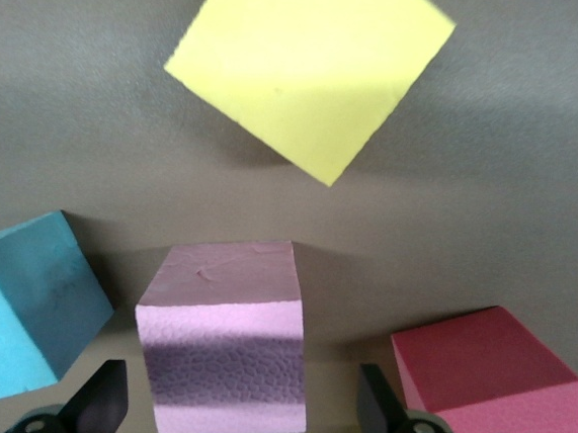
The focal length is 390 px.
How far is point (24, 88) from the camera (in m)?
0.175
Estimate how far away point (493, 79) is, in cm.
17.1
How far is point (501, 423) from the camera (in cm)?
15.7
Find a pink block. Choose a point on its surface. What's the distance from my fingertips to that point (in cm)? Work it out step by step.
Where the fingertips would meet: pixel (242, 383), depth ~ 16.4 cm
Pink block: pixel (220, 309), depth ~ 13.5 cm
Forward = object depth - fingertip depth = 13.5 - 16.4 = -2.9 cm
Right of the fingertips ~ -0.6 cm
Down from the fingertips ~ -3.7 cm
Straight-line distance = sqrt(forward**2 + right**2 + down**2) = sqrt((-2.9)**2 + (-0.6)**2 + (-3.7)**2) = 4.7 cm
